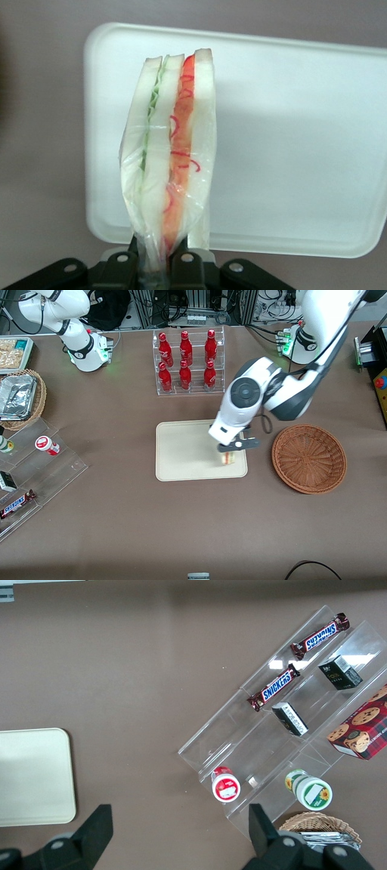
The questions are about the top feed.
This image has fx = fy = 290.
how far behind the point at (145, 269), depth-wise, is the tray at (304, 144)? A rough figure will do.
23 centimetres

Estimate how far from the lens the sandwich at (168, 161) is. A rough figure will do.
13 centimetres

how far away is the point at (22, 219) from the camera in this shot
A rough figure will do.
37 centimetres

